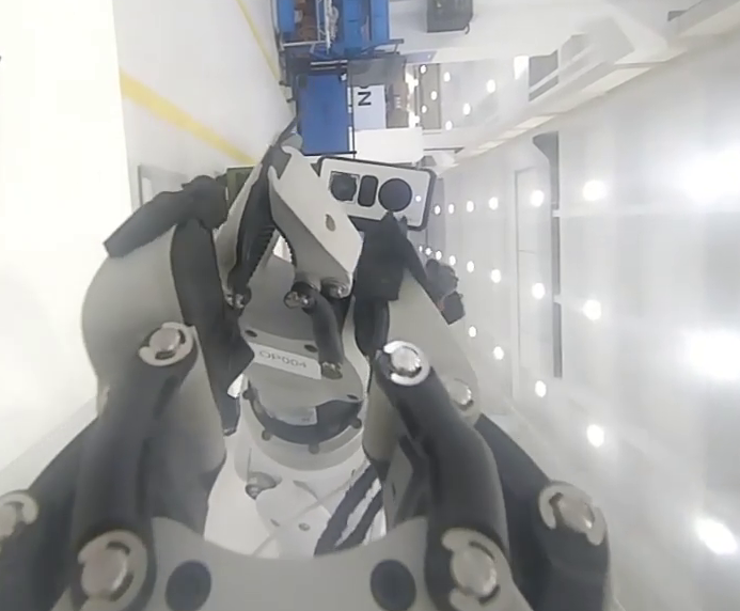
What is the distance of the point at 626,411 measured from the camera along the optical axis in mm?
5332

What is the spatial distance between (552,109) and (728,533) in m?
4.344

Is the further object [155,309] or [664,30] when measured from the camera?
[664,30]

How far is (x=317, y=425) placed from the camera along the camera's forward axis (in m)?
0.232

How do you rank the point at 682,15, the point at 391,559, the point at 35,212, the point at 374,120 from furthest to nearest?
the point at 374,120 > the point at 682,15 > the point at 35,212 > the point at 391,559

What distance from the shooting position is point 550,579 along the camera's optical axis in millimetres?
72

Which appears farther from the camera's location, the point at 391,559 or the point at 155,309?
the point at 155,309

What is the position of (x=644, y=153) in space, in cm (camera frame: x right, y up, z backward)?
(263.8, 154.7, -497.9)

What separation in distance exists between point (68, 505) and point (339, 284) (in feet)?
0.338

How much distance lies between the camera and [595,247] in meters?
5.607

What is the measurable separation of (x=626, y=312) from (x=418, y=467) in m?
5.760

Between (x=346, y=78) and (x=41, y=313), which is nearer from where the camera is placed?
(x=41, y=313)

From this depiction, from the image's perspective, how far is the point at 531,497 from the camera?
0.079 metres

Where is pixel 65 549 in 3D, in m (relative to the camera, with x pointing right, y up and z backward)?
(-0.044, -0.034, -0.066)

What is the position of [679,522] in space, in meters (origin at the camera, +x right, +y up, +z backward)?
(2.616, -1.829, -4.873)

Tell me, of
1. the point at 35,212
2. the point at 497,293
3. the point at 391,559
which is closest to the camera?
the point at 391,559

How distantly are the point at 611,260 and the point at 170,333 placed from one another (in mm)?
5912

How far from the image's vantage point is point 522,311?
677.6 cm

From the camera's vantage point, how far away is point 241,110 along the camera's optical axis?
3.628 metres

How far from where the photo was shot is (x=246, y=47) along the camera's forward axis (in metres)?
3.712

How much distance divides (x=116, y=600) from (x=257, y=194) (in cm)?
10.5

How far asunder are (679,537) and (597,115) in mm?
4163

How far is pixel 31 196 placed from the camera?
1.146 feet
